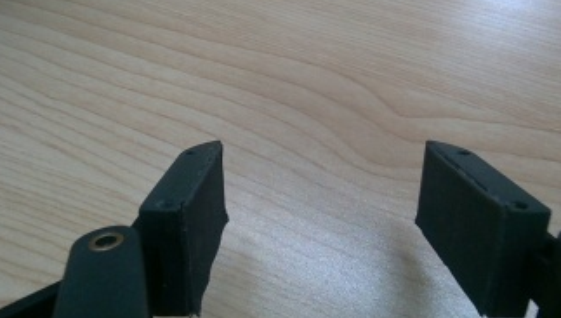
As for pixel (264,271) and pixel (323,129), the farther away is pixel (323,129).
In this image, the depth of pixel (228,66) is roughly 0.167 m.
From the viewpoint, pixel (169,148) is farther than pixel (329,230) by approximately 0.022 m.
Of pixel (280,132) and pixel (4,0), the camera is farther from pixel (4,0).
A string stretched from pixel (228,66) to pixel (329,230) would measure 0.086 m.
